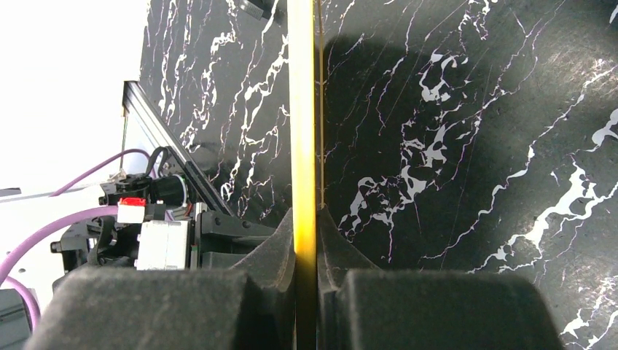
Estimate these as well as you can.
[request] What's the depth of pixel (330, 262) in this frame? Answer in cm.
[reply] Its depth is about 8.6 cm.
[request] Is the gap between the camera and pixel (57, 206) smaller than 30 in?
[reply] Yes.
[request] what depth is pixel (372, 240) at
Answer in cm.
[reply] The camera is 33.7 cm from pixel (372, 240).
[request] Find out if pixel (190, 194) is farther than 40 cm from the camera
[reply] Yes.
